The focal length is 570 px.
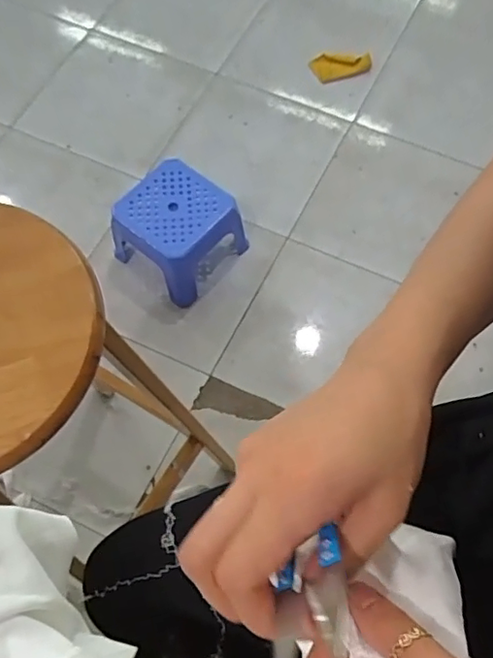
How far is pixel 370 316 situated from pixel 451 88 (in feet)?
2.296

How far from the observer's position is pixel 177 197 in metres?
1.282

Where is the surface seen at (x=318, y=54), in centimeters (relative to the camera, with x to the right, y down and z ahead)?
(19.8, -72.5, 166.7)

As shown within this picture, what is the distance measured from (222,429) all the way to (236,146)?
2.559ft

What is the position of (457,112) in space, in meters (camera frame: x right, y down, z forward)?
(0.540, -0.539, 1.540)

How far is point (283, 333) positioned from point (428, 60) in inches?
35.67

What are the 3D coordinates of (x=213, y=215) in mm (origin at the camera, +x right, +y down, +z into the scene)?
(-70, -230, 1255)

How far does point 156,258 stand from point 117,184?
383 mm

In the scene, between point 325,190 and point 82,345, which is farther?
point 325,190

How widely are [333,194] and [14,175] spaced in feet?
2.661

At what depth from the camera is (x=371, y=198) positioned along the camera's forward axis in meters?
1.438

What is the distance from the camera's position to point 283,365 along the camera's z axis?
126.5 cm

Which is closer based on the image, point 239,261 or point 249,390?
point 249,390

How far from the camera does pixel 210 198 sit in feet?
4.217

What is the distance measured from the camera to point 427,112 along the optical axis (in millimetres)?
1559

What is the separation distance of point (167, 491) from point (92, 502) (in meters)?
0.303

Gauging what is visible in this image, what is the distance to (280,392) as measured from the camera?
1.232 m

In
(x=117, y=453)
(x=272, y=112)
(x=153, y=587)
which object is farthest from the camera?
(x=272, y=112)

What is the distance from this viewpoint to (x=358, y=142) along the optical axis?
5.019 ft

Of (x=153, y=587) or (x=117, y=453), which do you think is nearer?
(x=153, y=587)

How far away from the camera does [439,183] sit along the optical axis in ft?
4.685

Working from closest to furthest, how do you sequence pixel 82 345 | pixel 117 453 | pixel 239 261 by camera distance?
pixel 82 345 < pixel 117 453 < pixel 239 261

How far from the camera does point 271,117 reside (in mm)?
1593
